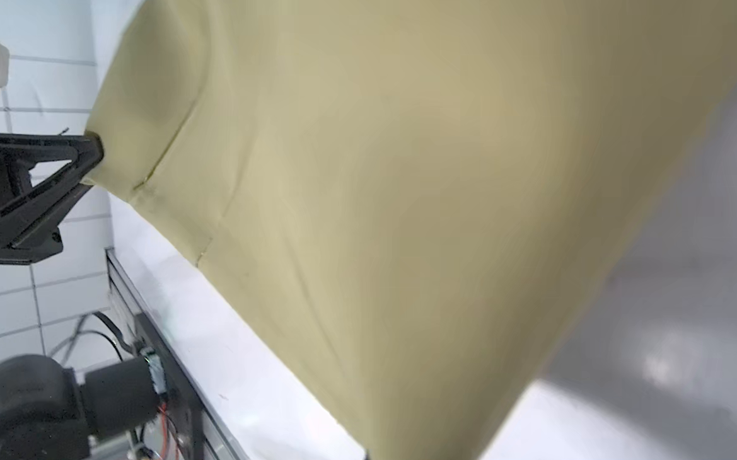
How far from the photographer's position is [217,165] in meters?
0.23

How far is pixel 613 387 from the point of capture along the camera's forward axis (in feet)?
0.32

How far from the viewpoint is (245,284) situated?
8.49 inches

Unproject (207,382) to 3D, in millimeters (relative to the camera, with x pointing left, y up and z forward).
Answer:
(127, -114, 360)

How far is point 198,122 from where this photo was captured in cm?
23.6

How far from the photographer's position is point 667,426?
0.296ft

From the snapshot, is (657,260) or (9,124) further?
(9,124)

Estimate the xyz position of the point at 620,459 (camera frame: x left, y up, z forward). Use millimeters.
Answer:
(-61, -52, 100)

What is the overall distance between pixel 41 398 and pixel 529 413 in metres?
0.40

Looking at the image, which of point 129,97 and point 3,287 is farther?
point 3,287

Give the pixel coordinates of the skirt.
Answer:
(437, 95)

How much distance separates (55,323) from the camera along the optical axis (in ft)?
2.21

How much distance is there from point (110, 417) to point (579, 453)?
0.42 m

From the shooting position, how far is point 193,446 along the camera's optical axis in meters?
0.39

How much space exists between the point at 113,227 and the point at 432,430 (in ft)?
2.17

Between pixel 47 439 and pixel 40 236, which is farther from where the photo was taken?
pixel 47 439

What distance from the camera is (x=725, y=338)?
0.259 ft
